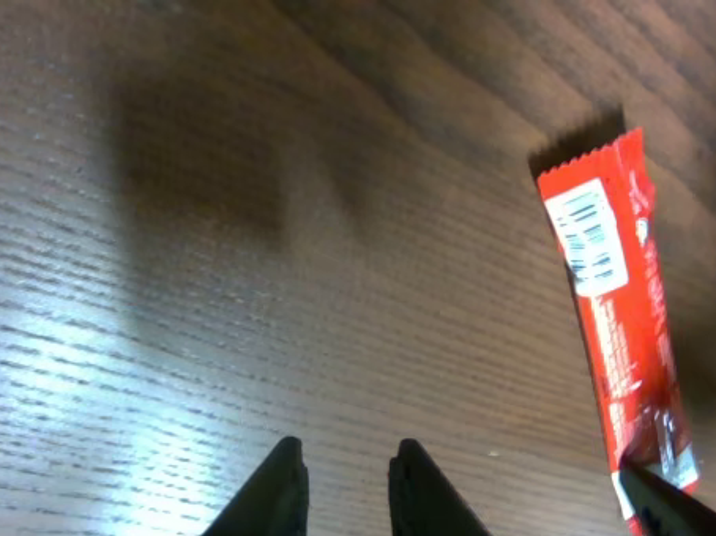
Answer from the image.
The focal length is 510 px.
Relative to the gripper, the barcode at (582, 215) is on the right.
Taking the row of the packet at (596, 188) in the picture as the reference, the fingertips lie below it.
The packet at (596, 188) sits 0.11 meters from the gripper's fingertips.
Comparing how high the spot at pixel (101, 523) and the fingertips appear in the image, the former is lower.
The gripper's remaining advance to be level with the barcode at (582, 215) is 0.07 meters.
